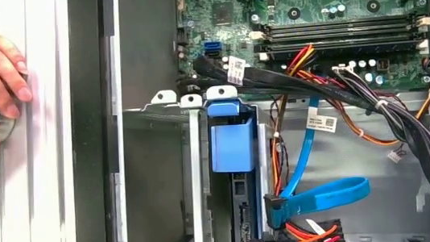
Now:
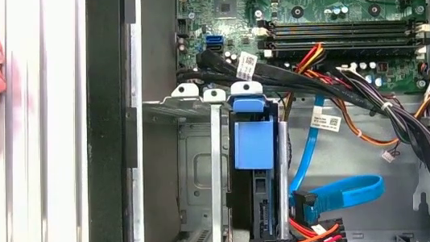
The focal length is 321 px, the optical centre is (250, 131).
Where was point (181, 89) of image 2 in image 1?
[160, 96]
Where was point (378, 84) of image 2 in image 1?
[379, 82]
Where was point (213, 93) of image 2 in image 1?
[190, 99]
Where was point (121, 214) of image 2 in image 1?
[103, 217]
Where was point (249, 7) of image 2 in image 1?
[245, 12]
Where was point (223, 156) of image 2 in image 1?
[204, 159]
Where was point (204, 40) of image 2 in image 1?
[202, 47]
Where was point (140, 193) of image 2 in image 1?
[122, 196]
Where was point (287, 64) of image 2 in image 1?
[283, 66]
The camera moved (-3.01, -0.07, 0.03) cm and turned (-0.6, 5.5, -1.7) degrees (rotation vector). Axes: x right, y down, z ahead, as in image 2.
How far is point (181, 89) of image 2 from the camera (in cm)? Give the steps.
Same point in image 1: (160, 96)
Lens distortion: small
Corrected for the turn = (160, 96) rotated by (0.6, -5.5, 1.7) degrees = (127, 88)
Shift in x = 127 - 181 = -54 px
Pixels from centre = 127 - 250 = -123 px
Depth = (focal length × move right - pixels from centre × move ahead) / shift = (321 × (-3.01) - (-123) × 0.03) / (-54) = (-966.21 - (-3.69)) / (-54) = -962.52 / (-54) = 17.8 cm
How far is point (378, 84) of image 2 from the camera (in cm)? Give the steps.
Same point in image 1: (379, 82)
Lens distortion: small
Corrected for the turn = (379, 82) rotated by (0.6, -5.5, 1.7) degrees = (346, 84)
Shift in x = 346 - 378 = -32 px
Pixels from centre = 346 - 250 = 96 px
Depth = (focal length × move right - pixels from centre × move ahead) / shift = (321 × (-3.01) - 96 × 0.03) / (-32) = (-966.21 - 2.88) / (-32) = -969.09 / (-32) = 30.3 cm
